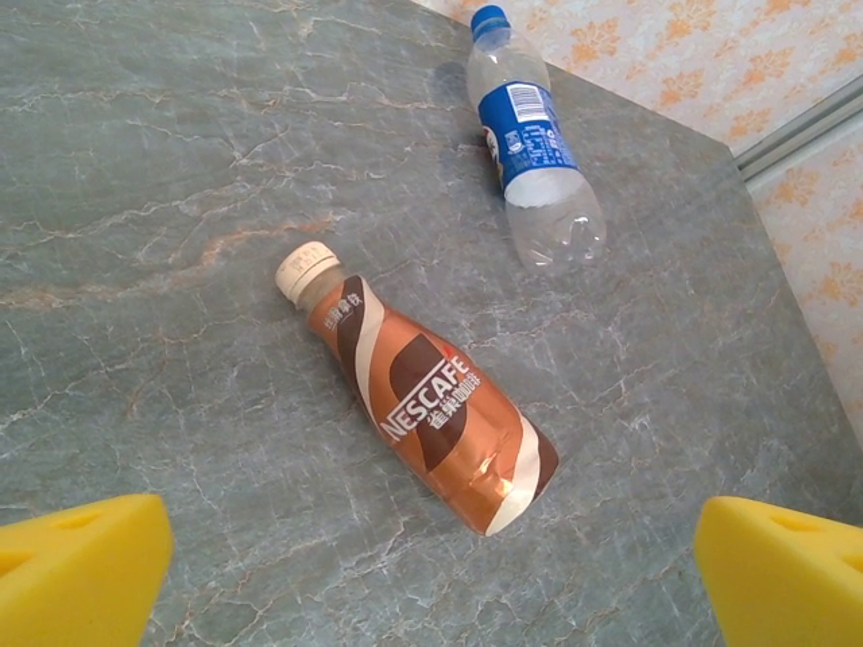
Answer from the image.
**Question:** If I nudge the cream cap @ (x=310, y=259) away from the blue-labelled bottle @ (x=556, y=219), which way does it travel in the photo, left or right? Format: JSON
**Answer:** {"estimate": "left"}

**Question:** If a person described the cream cap @ (x=310, y=259) as being to the left of the blue-labelled bottle @ (x=556, y=219) here, did they get it right? Format: JSON
**Answer:** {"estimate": "yes"}

**Question:** If the items were listed from top to bottom as they appear in the image, would the brown bottle @ (x=433, y=405) come after the cream cap @ (x=310, y=259)? Format: JSON
**Answer:** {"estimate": "yes"}

**Question:** If a portrait-mode effect kept the foreground crisp and blurred the background, which of the brown bottle @ (x=433, y=405) or the blue-labelled bottle @ (x=556, y=219) would end up blurrier? Format: JSON
**Answer:** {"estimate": "the blue-labelled bottle"}

